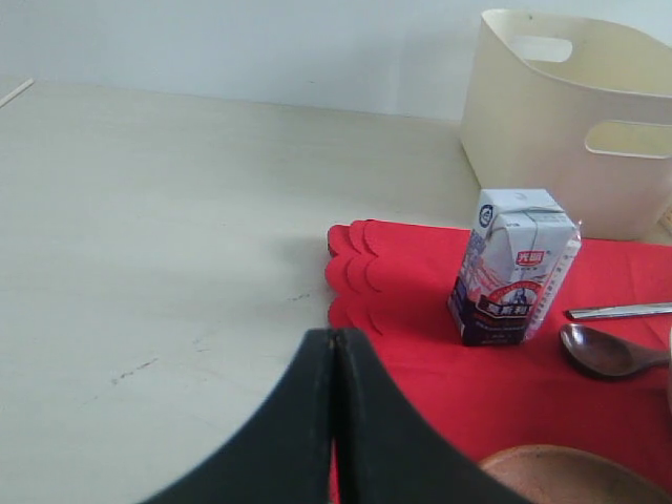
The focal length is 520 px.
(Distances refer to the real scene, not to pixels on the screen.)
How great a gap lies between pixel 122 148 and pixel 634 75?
55.5 centimetres

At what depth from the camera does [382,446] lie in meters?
0.072

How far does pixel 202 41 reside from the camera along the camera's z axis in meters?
0.637

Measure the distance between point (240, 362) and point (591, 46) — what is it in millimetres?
533

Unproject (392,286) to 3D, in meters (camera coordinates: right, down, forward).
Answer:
(0.044, 0.043, 0.389)

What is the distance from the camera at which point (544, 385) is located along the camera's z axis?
0.329m

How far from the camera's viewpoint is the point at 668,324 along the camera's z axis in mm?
391

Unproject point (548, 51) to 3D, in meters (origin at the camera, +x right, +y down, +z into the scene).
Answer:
(0.256, -0.211, 0.621)

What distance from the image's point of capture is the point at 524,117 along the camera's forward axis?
44.3cm

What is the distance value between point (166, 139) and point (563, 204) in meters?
0.411

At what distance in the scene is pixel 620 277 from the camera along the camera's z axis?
42.5 cm

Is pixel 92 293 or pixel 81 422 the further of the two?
pixel 92 293

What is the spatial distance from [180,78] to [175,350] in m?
0.436

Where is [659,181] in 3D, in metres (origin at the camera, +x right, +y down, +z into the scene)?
(0.268, -0.039, 0.429)

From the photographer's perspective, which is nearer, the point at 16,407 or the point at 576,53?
the point at 16,407

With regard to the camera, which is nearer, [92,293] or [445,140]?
[92,293]

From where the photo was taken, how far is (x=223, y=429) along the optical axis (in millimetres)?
296

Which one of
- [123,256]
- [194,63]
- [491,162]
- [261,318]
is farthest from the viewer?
[194,63]

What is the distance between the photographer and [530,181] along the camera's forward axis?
1.488 feet

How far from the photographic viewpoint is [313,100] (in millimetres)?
676

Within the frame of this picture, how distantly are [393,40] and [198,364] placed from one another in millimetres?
459

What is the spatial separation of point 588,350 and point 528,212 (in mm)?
119

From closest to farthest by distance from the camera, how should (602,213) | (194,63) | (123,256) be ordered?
(123,256) → (602,213) → (194,63)
